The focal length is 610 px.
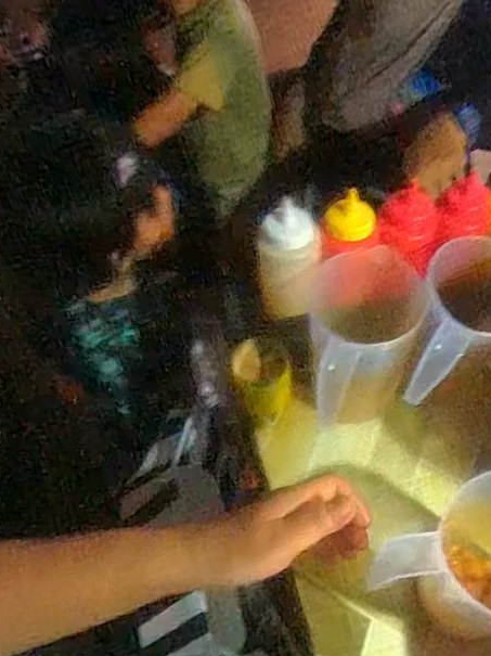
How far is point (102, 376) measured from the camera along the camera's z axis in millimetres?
856

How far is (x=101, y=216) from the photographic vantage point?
74.2 centimetres

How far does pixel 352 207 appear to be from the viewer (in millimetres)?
561

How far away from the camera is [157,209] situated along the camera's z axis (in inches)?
29.25

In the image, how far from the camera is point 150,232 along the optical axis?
30.05 inches

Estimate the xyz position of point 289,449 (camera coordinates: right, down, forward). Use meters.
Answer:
(0.050, 0.130, 0.633)

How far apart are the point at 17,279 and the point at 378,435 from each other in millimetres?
475

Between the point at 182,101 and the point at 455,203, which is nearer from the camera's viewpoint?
the point at 455,203

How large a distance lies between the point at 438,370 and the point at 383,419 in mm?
134

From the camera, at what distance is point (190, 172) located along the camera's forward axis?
107.1 centimetres

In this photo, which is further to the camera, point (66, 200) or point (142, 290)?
point (142, 290)

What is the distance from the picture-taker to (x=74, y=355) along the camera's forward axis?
844mm

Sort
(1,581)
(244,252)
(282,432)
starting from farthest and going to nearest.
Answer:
(244,252)
(282,432)
(1,581)

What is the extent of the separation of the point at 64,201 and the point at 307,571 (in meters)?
0.478

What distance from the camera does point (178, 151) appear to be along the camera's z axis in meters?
1.016

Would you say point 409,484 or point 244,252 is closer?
point 409,484

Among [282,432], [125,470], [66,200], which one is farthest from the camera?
[125,470]

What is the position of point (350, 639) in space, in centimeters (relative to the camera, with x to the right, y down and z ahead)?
(9.4, 27.6, 50.7)

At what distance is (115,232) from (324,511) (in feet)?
1.515

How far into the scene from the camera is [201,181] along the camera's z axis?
1.099 m

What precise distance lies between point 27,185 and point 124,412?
1.070ft

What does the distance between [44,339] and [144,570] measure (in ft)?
1.563

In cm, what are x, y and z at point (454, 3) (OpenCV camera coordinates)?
(26.4, -39.9, 75.5)
